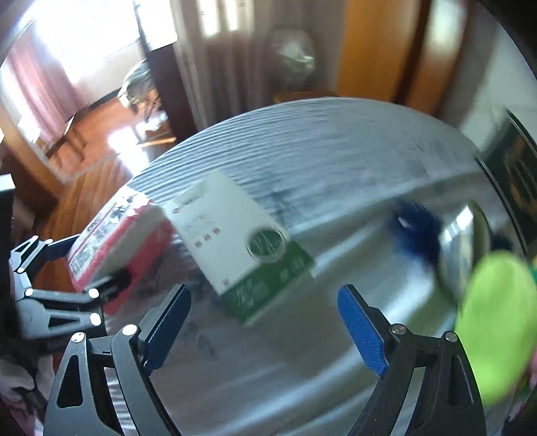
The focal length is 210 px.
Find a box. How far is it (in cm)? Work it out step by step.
Location: (248, 258)
Edges: (201, 269), (267, 213)
Apparent size = sqrt((267 - 201)^2 + (269 - 213)^2) = 87 px
Physical size: about 6.4 cm
Distance from the camera = focal length * physical size / apparent size = 210 * 6.4 / 87 = 15.4 cm
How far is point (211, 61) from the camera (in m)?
0.79
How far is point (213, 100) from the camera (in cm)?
101.6
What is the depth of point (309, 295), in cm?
16.8
